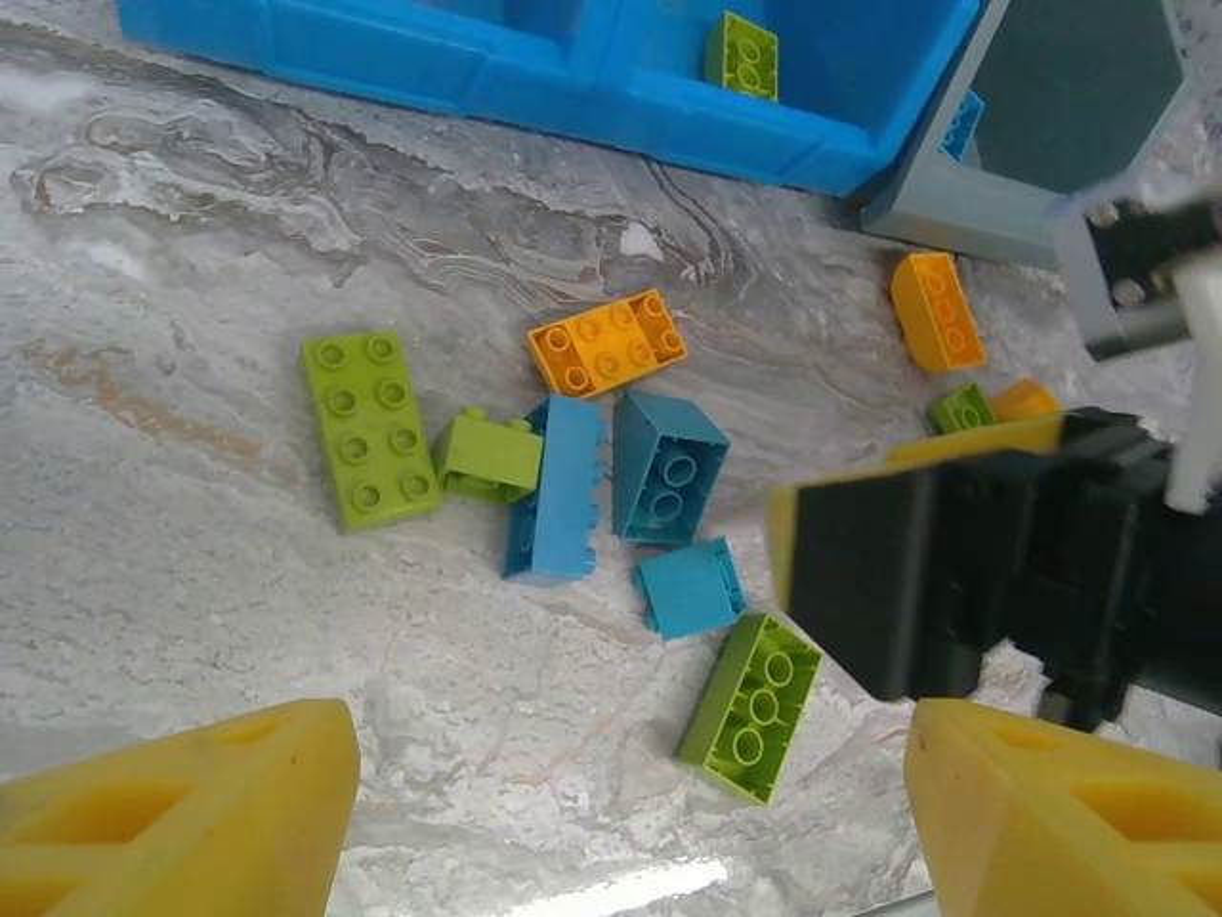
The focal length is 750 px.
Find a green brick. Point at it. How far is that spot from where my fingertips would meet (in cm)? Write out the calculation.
Where the fingertips would meet: pixel (630, 741), depth ~ 9.3 cm
Green brick: pixel (739, 734), depth ~ 27.6 cm
Forward = object depth - fingertip depth = 27.6 - 9.3 = 18.3 cm
Right of the fingertips ~ 4.3 cm
Down from the fingertips ~ 6.6 cm
Straight-line distance = sqrt(forward**2 + right**2 + down**2) = sqrt(18.3**2 + 4.3**2 + 6.6**2) = 19.9 cm
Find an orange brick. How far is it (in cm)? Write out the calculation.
Pixel: (587, 354)
Opposite edges: (594, 308), (620, 385)
Apparent span = sqrt((620 - 594)**2 + (385 - 308)**2) = 81 px
Physical span ~ 3.3 cm
Depth = focal length * physical span / apparent span = 750 * 3.3 / 81 = 30.6 cm
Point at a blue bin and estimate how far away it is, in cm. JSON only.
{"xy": [604, 71], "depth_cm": 27.6}
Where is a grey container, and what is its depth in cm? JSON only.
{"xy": [1079, 81], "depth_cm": 41.7}
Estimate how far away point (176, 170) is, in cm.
25.6
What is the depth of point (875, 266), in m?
0.406
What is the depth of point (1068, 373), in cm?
46.3
